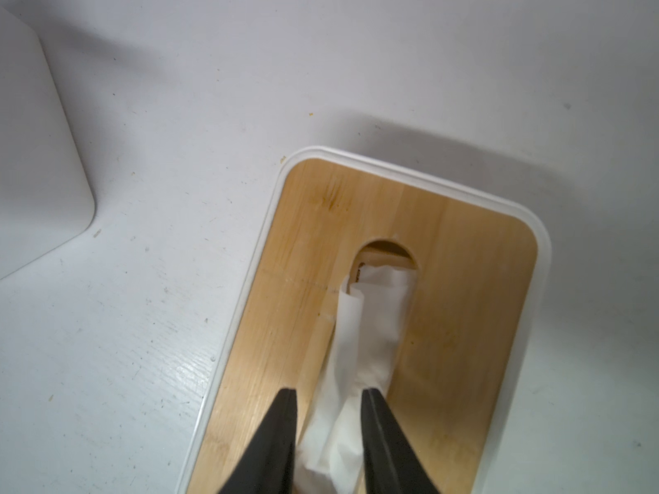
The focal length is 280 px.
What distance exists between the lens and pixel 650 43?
17.3 cm

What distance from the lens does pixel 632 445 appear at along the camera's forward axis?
16.0cm

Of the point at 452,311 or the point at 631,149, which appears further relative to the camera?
the point at 631,149

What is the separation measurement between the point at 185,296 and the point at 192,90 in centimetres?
14.1

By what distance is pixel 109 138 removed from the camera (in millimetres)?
207

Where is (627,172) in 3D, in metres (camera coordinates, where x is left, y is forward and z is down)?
(-0.180, 0.169, -0.042)

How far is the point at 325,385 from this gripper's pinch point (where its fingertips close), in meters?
0.025

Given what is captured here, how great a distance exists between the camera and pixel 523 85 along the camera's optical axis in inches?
7.07

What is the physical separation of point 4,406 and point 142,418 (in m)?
0.112

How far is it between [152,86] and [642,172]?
33.2 centimetres

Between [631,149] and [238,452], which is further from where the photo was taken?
[631,149]

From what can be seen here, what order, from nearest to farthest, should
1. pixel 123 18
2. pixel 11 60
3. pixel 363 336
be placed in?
pixel 363 336
pixel 11 60
pixel 123 18

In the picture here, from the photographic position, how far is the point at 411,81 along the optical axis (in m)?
0.187

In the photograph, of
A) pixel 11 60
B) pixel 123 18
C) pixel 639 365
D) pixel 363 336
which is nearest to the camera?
pixel 363 336

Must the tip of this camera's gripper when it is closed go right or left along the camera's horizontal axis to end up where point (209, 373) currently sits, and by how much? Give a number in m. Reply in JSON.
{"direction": "left", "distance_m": 0.081}

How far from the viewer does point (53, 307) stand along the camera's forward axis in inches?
7.99

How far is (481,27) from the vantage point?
0.185m

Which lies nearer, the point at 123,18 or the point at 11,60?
the point at 11,60

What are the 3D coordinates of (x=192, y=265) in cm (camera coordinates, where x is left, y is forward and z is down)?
(9.7, 19.4, 1.2)

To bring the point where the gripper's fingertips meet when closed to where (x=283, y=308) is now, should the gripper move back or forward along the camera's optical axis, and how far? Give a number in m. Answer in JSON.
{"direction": "forward", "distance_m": 0.029}

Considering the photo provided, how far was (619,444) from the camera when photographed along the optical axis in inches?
6.32

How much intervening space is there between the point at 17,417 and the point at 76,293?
94 millimetres

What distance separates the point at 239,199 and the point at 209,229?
0.029 metres

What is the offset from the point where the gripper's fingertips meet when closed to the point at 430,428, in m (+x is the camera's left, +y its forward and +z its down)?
(-0.043, 0.022, 0.021)

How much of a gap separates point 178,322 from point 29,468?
0.490 feet

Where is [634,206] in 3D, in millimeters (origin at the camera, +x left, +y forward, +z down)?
(-182, 167, -23)

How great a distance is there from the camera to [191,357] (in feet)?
0.622
